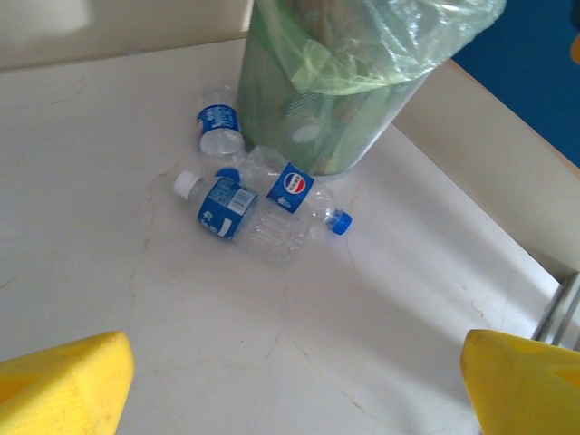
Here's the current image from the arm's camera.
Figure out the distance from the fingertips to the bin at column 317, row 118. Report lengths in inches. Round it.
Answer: Approximately 14 in.
